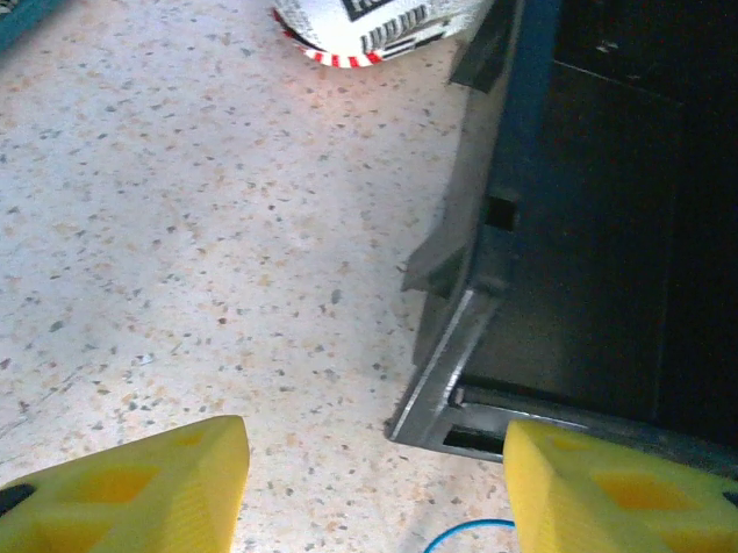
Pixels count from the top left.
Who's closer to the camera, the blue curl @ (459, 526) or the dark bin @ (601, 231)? blue curl
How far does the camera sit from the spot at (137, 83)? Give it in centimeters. 17.1
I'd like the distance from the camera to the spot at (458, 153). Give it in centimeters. 18.4
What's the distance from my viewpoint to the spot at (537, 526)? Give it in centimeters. 7.7
